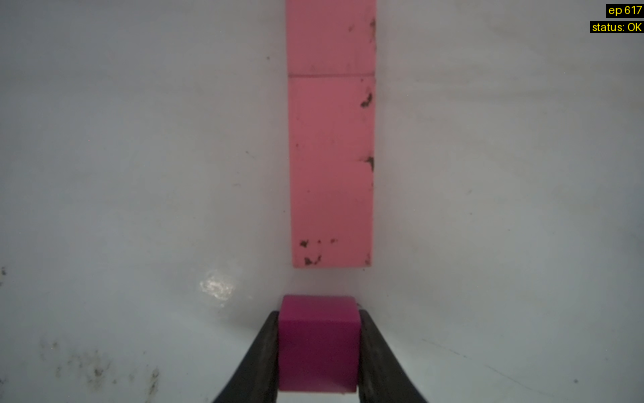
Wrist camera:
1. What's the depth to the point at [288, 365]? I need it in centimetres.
8.2
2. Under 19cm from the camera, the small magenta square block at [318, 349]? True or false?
true
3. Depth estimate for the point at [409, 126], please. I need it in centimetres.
8.7
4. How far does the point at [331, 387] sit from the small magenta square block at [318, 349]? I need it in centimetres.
1.5
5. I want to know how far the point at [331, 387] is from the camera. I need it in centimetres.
8.2
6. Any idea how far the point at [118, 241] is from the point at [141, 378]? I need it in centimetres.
6.0
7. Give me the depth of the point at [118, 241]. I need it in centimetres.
9.2
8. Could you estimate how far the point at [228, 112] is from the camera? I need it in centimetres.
8.6
